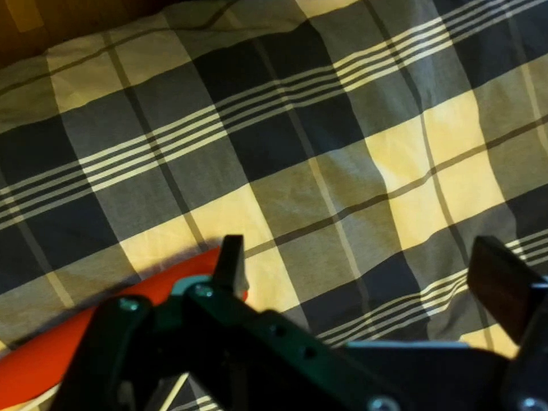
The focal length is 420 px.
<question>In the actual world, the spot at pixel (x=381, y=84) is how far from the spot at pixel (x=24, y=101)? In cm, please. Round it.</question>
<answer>About 41 cm</answer>
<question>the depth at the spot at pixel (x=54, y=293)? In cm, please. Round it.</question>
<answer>About 45 cm</answer>
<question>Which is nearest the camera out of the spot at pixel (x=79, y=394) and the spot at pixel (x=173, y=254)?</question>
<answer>The spot at pixel (x=79, y=394)</answer>
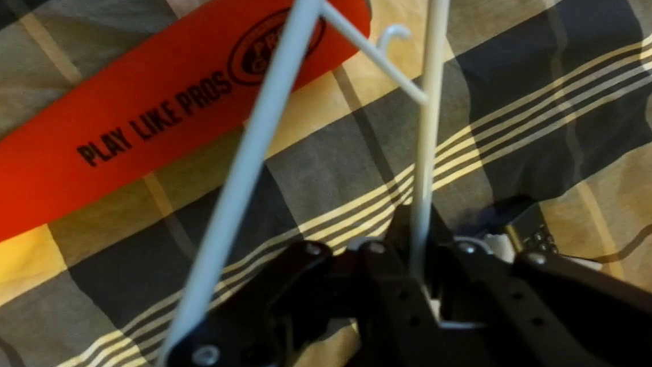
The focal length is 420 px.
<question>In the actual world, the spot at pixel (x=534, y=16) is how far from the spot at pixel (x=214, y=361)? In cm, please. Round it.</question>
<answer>About 32 cm</answer>
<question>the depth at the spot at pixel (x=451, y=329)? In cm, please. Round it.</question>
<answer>About 9 cm</answer>
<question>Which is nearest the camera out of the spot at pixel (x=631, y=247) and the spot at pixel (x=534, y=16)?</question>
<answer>The spot at pixel (x=534, y=16)</answer>
